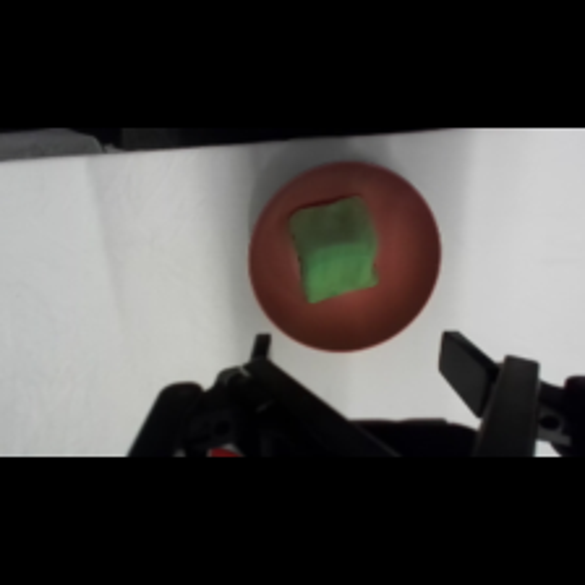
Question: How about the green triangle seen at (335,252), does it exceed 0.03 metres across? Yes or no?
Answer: Yes.

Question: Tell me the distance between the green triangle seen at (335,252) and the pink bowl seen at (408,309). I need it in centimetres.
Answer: Roughly 9.2 centimetres.

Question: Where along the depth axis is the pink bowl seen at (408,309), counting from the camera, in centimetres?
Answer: Roughly 30.7 centimetres.

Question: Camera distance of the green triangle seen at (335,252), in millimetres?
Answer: Roughly 293 millimetres.

